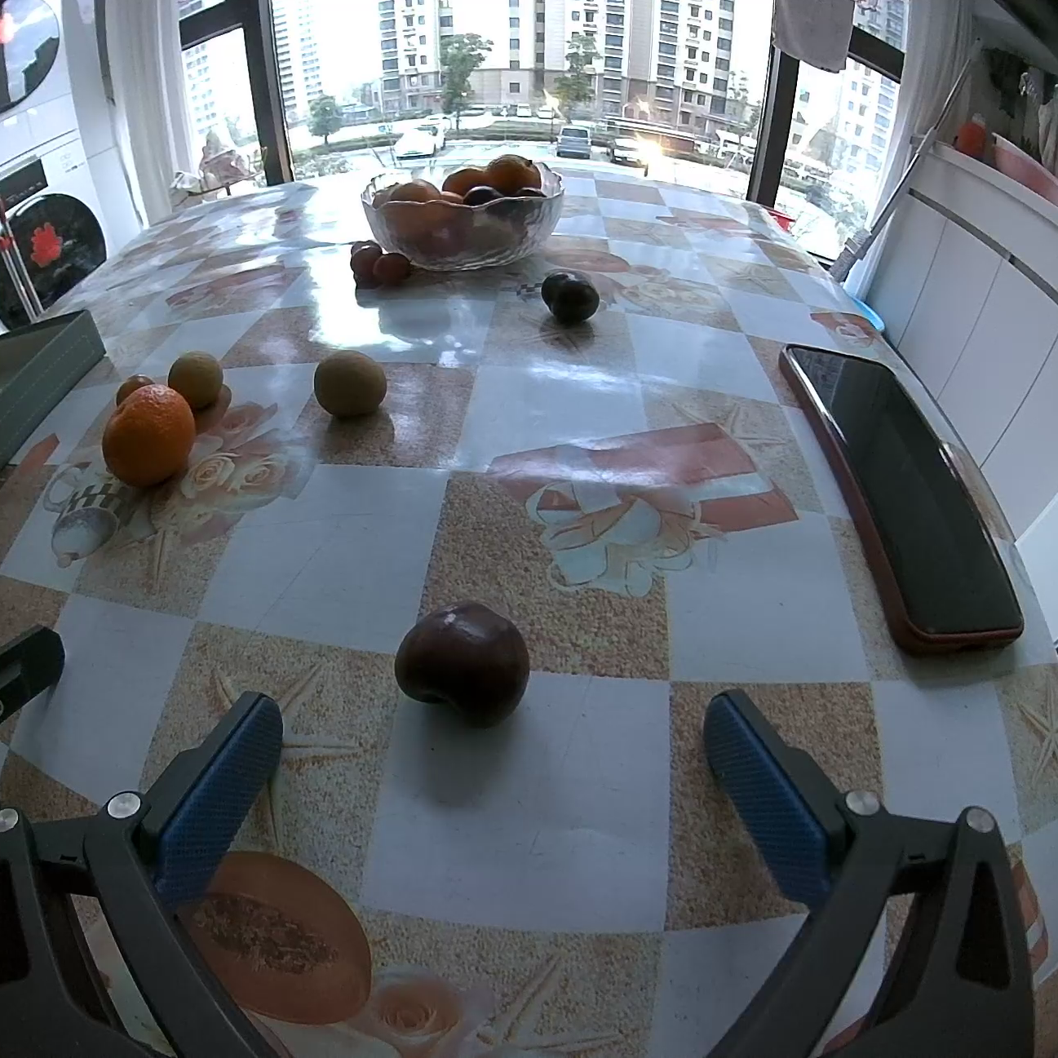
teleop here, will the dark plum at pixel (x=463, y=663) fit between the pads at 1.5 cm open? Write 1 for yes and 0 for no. 0
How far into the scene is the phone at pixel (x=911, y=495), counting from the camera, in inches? ~5.6 in
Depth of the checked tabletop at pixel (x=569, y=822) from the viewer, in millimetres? ~99 mm
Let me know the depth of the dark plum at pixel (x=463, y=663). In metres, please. ~0.100 m
